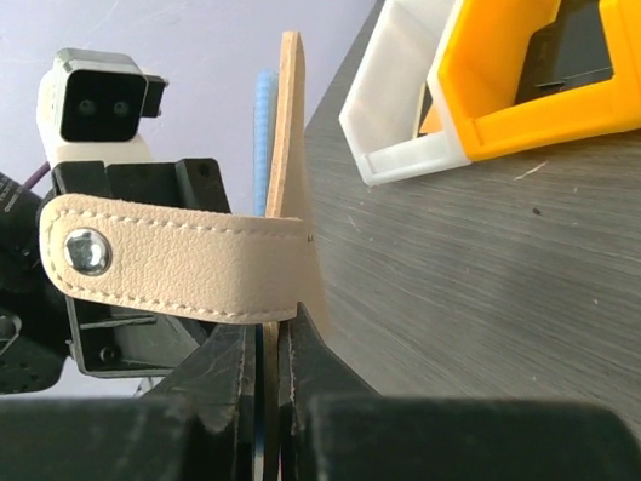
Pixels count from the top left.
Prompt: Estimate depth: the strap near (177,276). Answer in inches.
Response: 3.9 in.

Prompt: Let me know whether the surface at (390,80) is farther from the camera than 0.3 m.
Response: Yes.

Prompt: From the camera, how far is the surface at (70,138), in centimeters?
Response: 25.6 cm.

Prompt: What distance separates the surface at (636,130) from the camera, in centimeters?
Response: 32.0 cm.

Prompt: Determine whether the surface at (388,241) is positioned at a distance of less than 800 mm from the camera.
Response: Yes.

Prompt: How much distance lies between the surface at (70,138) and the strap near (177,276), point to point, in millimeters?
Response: 194 mm.

